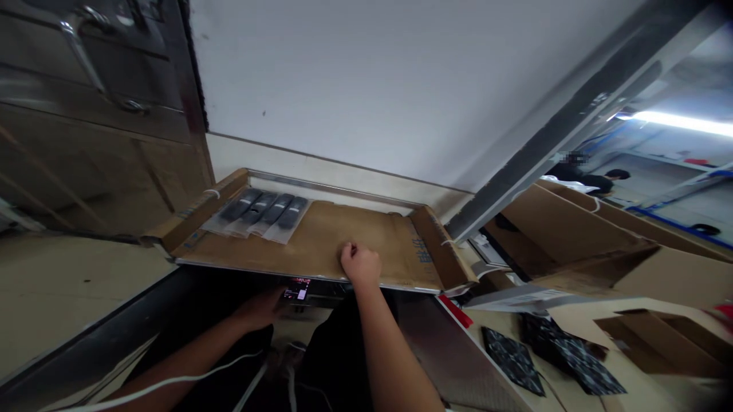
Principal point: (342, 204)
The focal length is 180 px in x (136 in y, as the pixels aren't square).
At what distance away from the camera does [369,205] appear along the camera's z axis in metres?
0.675

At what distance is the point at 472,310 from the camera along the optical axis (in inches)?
44.91

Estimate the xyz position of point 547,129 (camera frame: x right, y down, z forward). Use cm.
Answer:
(42.8, -20.8, 37.7)

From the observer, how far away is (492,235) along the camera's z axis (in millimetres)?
632

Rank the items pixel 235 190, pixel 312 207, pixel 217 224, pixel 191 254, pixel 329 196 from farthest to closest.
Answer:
pixel 329 196 > pixel 312 207 > pixel 235 190 > pixel 217 224 > pixel 191 254

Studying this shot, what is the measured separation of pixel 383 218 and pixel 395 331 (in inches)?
16.15

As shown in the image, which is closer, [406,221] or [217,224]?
[217,224]

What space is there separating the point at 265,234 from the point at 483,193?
1.884ft

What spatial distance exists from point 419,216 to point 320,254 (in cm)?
38.2

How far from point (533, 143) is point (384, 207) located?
432 millimetres

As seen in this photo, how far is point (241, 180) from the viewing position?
0.508 m

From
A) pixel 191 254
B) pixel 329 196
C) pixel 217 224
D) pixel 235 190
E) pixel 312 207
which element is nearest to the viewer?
pixel 191 254

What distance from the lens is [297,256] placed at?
1.385ft

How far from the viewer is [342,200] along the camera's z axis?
66.1 centimetres

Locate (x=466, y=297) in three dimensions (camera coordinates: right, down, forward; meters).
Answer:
(0.718, 0.720, 1.047)

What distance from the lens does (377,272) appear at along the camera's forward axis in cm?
39.6

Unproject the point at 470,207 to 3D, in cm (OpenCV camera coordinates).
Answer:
(35.7, 1.2, 50.3)

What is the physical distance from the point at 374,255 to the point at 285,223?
24.9 centimetres

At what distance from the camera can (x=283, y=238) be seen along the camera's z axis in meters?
0.445

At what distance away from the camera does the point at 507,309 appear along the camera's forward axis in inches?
46.50

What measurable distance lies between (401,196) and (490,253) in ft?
1.196

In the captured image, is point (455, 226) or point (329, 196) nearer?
point (455, 226)

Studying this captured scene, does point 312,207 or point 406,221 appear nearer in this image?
point 312,207
